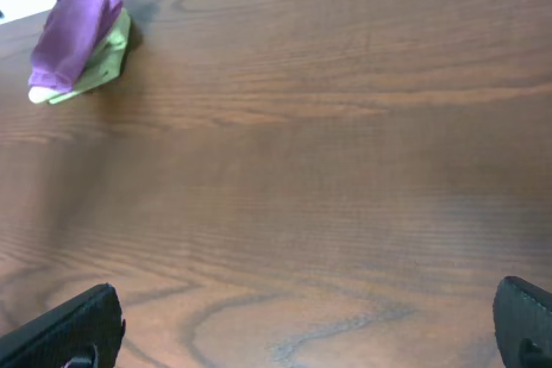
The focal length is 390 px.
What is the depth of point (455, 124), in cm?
33.9
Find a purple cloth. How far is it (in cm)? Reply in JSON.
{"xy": [83, 14], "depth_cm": 54.9}
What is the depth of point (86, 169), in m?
0.51
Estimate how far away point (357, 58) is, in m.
0.42
